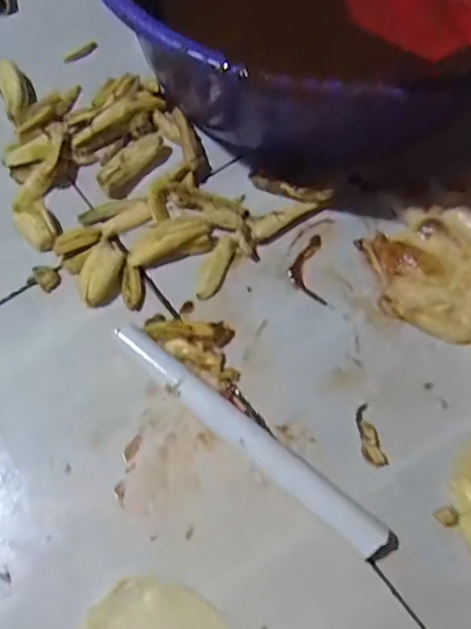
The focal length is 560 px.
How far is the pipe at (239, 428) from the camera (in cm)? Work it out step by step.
Edge pixels: (117, 327), (389, 552)
Real size ≈ 25.2 cm
Apparent size = √((389 − 117)² + (552 − 327)²) = 353 px
Distance = focal length × real size ÷ apparent size = 560 × 25.2 ÷ 353 = 40.0 cm
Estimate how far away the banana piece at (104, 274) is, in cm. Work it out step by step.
Edge pixels: (106, 240), (95, 308)
Real size ≈ 5.6 cm
Apparent size = √((106 − 95)² + (308 − 240)²) = 69 px
Distance = focal length × real size ÷ apparent size = 560 × 5.6 ÷ 69 = 45.4 cm
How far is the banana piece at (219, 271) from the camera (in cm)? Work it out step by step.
Edge pixels: (229, 235), (201, 300)
Real size ≈ 5.9 cm
Apparent size = √((229 − 201)² + (300 − 235)²) = 71 px
Distance = focal length × real size ÷ apparent size = 560 × 5.9 ÷ 71 = 46.5 cm
